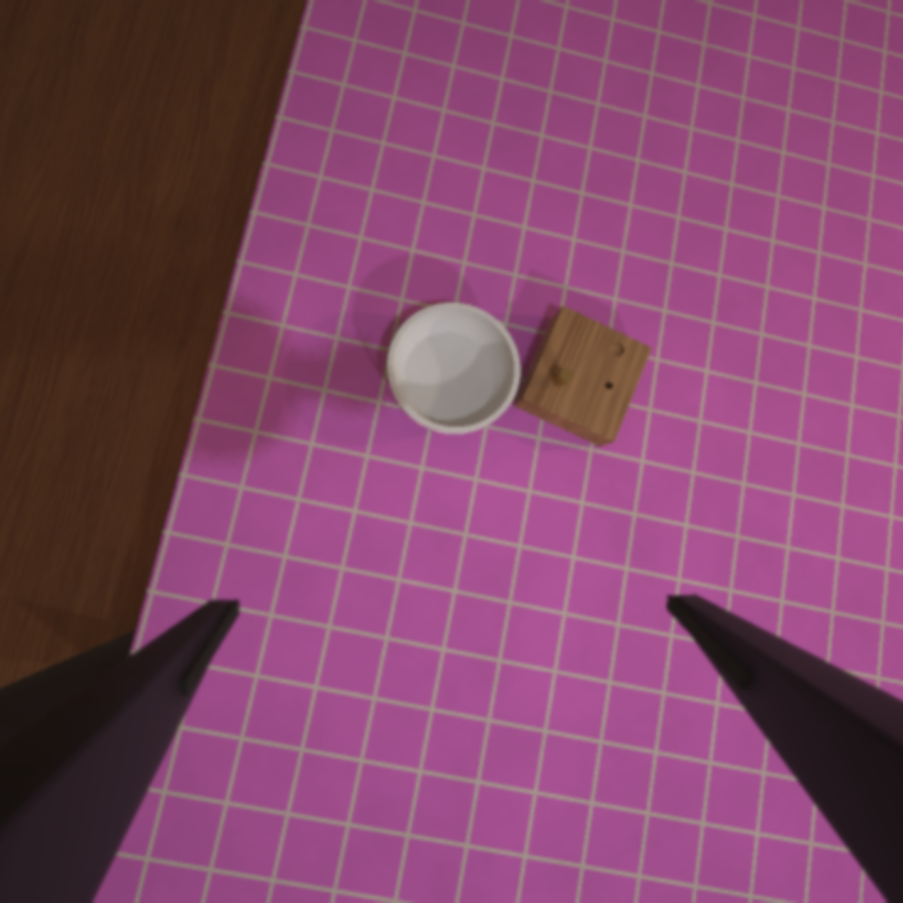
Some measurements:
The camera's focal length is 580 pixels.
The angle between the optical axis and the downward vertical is 12 deg.
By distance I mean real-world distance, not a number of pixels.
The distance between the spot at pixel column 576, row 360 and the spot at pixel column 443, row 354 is 4.1 inches.
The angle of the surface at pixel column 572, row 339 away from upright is 90 deg.
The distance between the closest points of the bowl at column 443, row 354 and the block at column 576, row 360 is 0.3 inches.
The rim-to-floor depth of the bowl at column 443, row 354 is 1.0 inches.
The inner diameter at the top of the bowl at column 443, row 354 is 3.6 inches.
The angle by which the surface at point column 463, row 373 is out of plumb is 90 deg.
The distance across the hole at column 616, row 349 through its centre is 0.5 inches.
